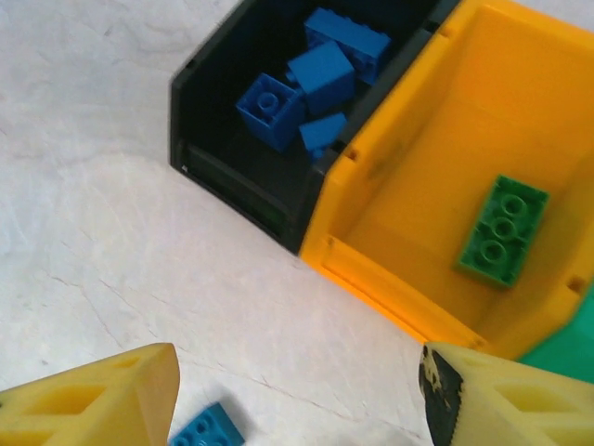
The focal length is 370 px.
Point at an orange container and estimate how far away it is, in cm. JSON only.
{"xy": [494, 101], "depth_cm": 24.3}
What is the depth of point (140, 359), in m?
0.080
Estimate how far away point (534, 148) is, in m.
0.246
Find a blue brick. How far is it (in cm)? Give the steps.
Position in the image: (271, 107)
Opposite edges: (254, 135), (290, 87)
Apparent size = sqrt((290 - 254)^2 + (135 - 87)^2) = 60 px
Real size: about 4.4 cm
Depth = focal length * real size / apparent size = 370 * 4.4 / 60 = 27.1 cm
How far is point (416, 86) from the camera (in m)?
0.193
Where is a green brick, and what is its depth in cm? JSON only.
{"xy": [502, 236], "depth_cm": 21.7}
